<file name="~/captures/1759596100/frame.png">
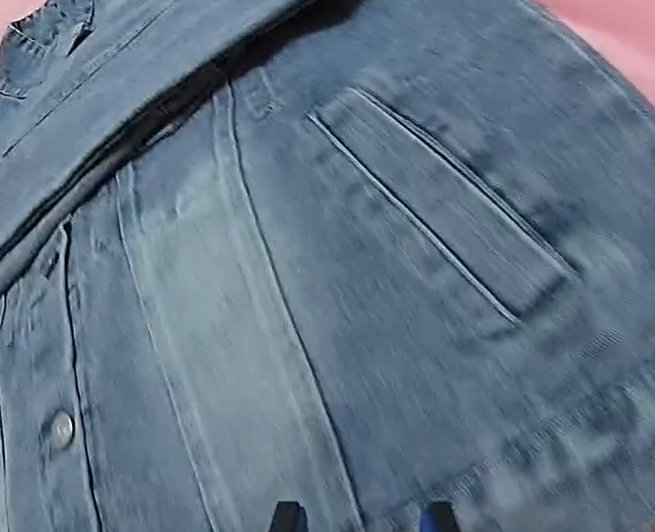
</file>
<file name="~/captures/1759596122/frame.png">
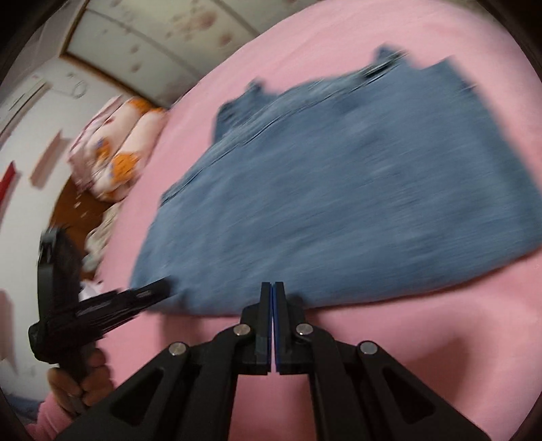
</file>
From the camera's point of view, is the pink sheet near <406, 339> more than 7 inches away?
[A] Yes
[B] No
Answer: [B] No
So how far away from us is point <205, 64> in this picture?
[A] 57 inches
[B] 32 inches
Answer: [A] 57 inches
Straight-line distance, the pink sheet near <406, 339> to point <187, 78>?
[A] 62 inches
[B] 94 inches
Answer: [B] 94 inches
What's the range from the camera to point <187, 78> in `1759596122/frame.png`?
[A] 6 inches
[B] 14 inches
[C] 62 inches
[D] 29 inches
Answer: [C] 62 inches
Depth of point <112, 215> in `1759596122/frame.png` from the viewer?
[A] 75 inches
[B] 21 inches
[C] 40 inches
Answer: [C] 40 inches
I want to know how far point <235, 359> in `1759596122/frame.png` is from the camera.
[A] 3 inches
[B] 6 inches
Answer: [A] 3 inches
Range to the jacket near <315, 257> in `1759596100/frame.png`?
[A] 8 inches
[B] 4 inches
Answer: [A] 8 inches
